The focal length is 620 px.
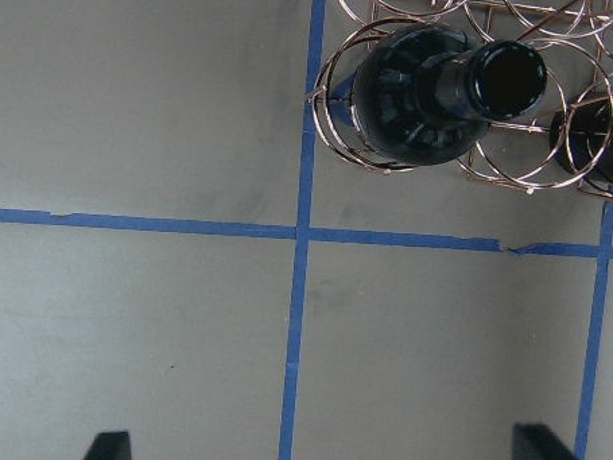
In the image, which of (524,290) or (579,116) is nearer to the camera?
(579,116)

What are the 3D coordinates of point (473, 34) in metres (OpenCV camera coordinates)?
(0.126, -0.147, 0.470)

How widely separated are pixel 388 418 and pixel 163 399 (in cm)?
17.7

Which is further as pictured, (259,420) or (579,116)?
(259,420)

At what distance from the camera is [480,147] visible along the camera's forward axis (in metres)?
0.466

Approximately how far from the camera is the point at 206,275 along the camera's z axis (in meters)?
0.474

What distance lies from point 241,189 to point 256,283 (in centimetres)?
7.3

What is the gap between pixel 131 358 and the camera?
0.477 m

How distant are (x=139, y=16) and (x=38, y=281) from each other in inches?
8.31

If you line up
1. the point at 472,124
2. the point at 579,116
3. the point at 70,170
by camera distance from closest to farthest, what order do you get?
the point at 472,124 → the point at 579,116 → the point at 70,170

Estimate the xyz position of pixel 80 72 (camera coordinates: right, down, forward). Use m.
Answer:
(-0.166, -0.116, 0.446)

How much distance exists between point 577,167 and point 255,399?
0.292 metres

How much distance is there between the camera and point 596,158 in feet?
1.295

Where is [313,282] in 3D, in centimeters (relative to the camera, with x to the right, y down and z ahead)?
(0.5, 4.0, 48.2)

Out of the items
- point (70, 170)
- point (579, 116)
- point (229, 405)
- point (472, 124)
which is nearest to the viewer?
point (472, 124)

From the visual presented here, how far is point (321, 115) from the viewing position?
18.27 inches

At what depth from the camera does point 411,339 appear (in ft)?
1.622

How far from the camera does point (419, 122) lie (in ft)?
0.964

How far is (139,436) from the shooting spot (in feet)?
1.592

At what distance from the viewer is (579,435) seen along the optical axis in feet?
1.697

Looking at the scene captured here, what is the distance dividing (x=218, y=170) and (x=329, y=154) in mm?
84

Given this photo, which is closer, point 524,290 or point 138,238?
point 138,238

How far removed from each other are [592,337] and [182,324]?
322mm
